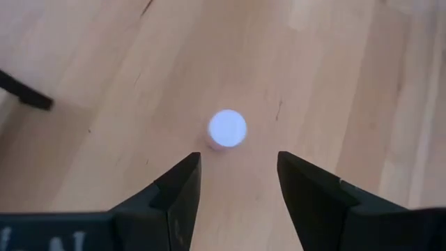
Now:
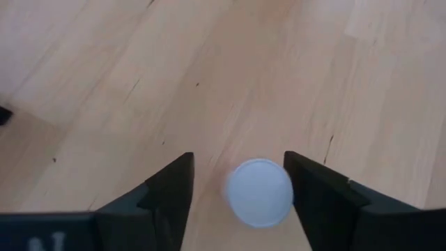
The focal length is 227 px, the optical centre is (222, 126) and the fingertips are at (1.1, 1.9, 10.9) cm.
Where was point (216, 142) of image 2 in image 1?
[202, 111]
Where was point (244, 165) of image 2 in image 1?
[221, 115]
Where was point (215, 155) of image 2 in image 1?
[202, 118]
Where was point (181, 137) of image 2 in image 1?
[177, 111]
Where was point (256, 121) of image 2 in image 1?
[229, 93]
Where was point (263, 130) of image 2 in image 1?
[234, 99]
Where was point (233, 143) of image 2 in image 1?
[214, 110]
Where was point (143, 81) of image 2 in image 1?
[144, 72]
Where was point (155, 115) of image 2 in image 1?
[157, 96]
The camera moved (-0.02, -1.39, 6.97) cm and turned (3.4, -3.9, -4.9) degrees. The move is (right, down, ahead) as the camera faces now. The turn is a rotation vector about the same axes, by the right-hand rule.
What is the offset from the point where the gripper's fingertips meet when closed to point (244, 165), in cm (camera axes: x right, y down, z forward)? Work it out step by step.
Same point in image 1: (221, 115)
Lens distortion: small
Corrected for the turn = (221, 115) rotated by (-3.4, 3.9, 4.9) degrees = (237, 129)
Parallax in y = 129 - 165 = -36 px
Pixels from centre = 129 - 126 = 3 px
Depth = (focal length * move down - pixels from centre * move ahead) / parallax = (227 * (-1.39) - 3 * 6.97) / (-36) = (-315.53 - 20.91) / (-36) = -336.44 / (-36) = 9.3 cm
Right of the camera = (x - centre x) * depth / focal length = (244 - 222) * 9.3 / 227 = 0.9 cm
Down from the camera = (y - centre y) * depth / focal length = (165 - 126) * 9.3 / 227 = 1.6 cm
From the fingertips = (right, down, depth) - fingertips = (0.9, 1.6, 9.3) - (1.1, 1.9, 10.9) = (-0.2, -0.3, -1.6) cm
Between the fingers? yes
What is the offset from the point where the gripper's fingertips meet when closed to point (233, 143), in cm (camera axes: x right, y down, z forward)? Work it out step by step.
Same point in image 1: (214, 110)
Lens distortion: small
Corrected for the turn = (214, 110) rotated by (-3.4, 3.9, 4.9) degrees = (230, 124)
Parallax in y = 124 - 143 = -19 px
Pixels from centre = 124 - 126 = -2 px
Depth = (focal length * move down - pixels from centre * move ahead) / parallax = (227 * (-1.39) - (-2) * 6.97) / (-19) = (-315.53 - (-13.94)) / (-19) = -301.59 / (-19) = 15.9 cm
Right of the camera = (x - centre x) * depth / focal length = (233 - 222) * 15.9 / 227 = 0.8 cm
Down from the camera = (y - centre y) * depth / focal length = (143 - 126) * 15.9 / 227 = 1.2 cm
From the fingertips = (right, down, depth) - fingertips = (0.8, 1.2, 15.9) - (1.1, 1.9, 10.9) = (-0.3, -0.7, 5.0) cm
Between the fingers? no
